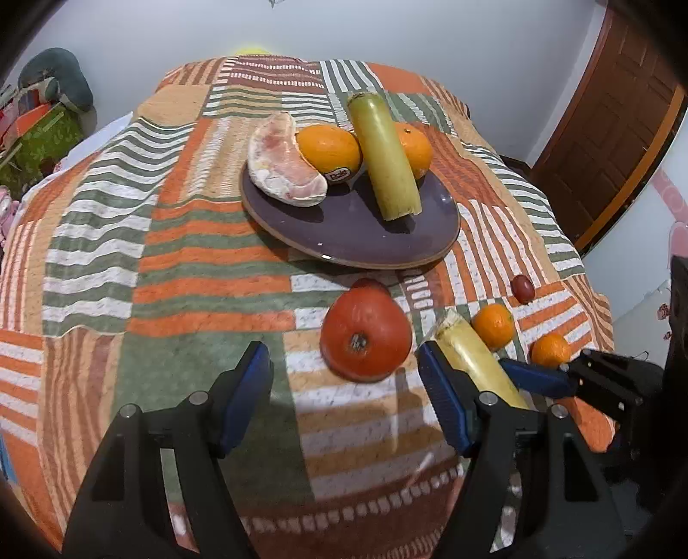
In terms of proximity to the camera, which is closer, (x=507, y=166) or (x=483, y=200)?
(x=483, y=200)

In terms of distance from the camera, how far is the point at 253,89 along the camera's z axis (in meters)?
0.33

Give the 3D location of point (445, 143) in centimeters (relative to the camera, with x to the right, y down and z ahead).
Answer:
(15.3, -20.5, 34.8)

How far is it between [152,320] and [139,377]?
0.04m

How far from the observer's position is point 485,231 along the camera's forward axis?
24.0 centimetres

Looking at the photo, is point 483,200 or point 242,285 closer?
point 242,285

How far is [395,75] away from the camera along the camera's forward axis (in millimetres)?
430

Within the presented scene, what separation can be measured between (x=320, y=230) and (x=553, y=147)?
2210 millimetres

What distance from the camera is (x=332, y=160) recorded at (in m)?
0.19

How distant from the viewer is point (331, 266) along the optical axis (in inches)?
7.11

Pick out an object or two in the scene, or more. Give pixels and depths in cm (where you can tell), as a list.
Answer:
- dark purple plate (344, 228): 19.8 cm
- wooden door (623, 108)
- striped patchwork cloth (172, 258): 15.7 cm
- red tomato-like fruit (365, 336): 12.0 cm

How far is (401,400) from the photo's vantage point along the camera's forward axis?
134 millimetres

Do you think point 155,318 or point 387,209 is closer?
point 155,318

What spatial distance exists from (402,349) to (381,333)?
0.02 m

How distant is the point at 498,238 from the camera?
243 millimetres

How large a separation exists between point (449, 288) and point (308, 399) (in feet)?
0.41

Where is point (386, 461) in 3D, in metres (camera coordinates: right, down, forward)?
(0.021, 0.096, 0.113)

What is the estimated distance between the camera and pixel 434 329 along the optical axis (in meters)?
0.17
